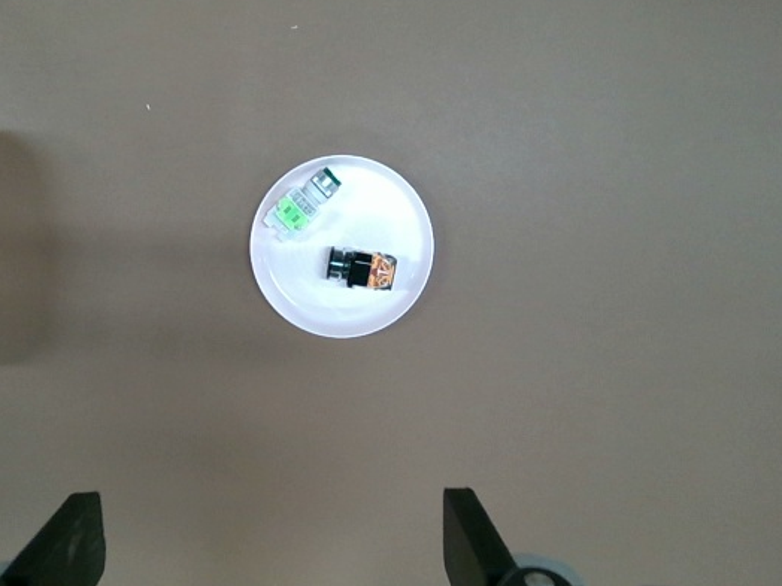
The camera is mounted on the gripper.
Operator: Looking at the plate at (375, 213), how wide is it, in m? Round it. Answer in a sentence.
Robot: The real-world width of the plate at (375, 213) is close to 0.18 meters.
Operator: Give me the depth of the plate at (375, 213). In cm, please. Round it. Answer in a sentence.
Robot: From where the picture was taken, the plate at (375, 213) is about 59 centimeters away.
